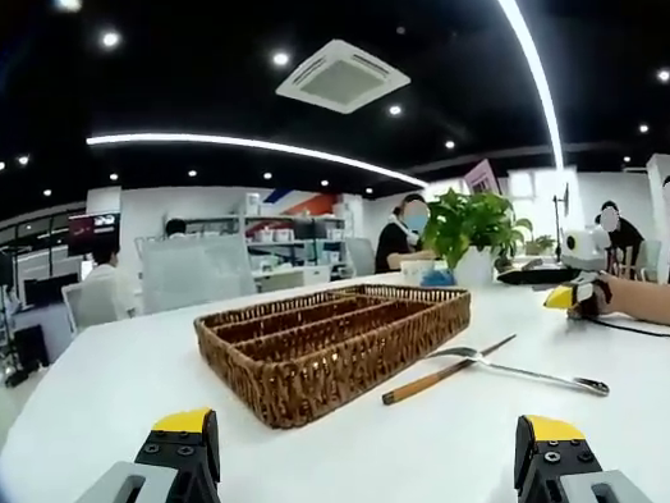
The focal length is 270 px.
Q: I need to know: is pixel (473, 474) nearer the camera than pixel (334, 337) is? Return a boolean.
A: True
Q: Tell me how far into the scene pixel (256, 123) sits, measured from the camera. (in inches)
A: 123.6
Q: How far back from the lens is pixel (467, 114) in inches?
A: 113.0
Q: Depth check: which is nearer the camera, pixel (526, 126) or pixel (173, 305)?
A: pixel (173, 305)
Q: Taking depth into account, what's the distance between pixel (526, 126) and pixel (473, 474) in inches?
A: 162.7
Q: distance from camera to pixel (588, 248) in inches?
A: 10.5
